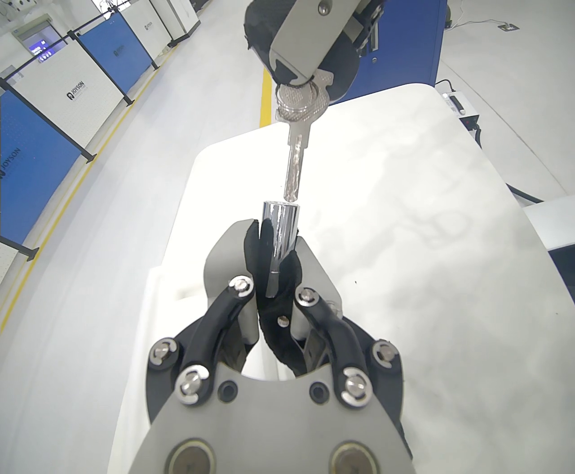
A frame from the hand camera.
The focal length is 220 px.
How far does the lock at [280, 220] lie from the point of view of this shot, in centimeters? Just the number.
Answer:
10.6
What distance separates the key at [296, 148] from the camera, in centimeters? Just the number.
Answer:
10.6
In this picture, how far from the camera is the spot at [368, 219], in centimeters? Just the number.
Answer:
33.6
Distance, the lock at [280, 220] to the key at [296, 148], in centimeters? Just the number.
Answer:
3.7
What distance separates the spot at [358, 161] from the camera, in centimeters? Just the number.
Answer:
40.2
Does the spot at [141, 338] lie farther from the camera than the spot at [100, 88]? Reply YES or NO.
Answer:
NO
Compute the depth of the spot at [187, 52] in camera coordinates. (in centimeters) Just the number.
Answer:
394.9
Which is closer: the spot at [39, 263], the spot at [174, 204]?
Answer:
spot at [174, 204]
